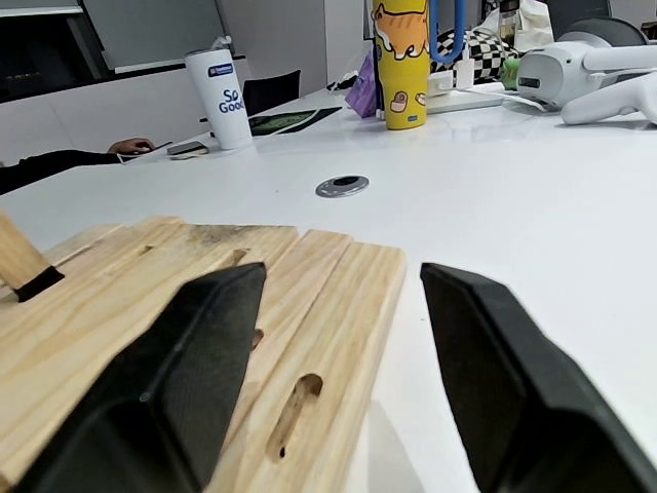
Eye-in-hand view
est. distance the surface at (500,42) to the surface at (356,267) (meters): 0.756
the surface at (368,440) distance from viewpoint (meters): 0.112
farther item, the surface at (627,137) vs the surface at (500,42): surface at (500,42)
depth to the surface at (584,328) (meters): 0.137
